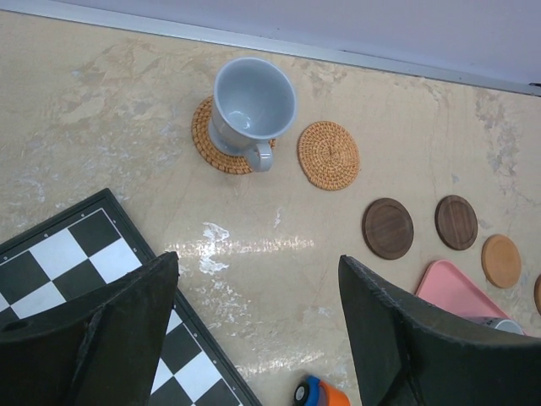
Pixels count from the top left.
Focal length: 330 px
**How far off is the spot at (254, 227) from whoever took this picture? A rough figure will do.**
In this image, the depth of the spot at (254, 227) is roughly 407 millimetres.

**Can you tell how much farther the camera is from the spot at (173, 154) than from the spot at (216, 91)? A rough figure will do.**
In this image, the spot at (173, 154) is behind the spot at (216, 91) by roughly 77 millimetres.

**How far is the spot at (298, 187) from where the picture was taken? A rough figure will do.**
The distance between the camera and the spot at (298, 187) comes out to 439 millimetres.

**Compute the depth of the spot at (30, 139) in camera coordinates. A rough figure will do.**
As far as I can tell, the spot at (30, 139) is 333 millimetres from the camera.

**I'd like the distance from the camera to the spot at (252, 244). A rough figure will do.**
The distance from the camera to the spot at (252, 244) is 402 millimetres.

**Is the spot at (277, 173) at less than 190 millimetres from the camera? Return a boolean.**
False

